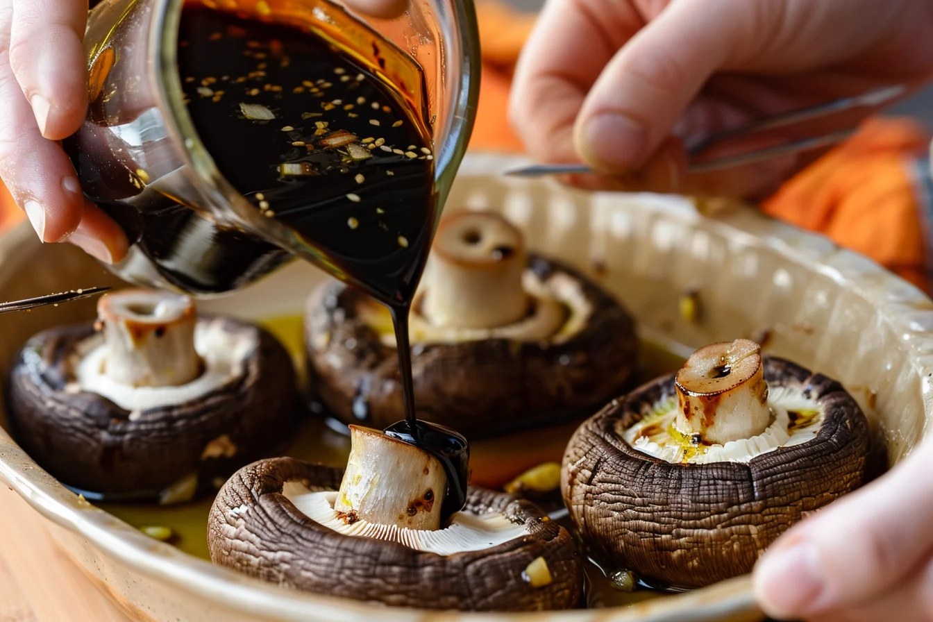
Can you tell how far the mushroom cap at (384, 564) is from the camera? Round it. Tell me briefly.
That's 12 in.

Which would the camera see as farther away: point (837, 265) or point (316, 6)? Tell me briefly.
Point (837, 265).

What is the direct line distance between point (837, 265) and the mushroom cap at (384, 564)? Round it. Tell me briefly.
About 7 in.

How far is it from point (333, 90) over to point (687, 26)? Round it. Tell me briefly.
~5 in

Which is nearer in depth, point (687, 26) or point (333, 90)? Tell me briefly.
It looks like point (333, 90) is nearer.

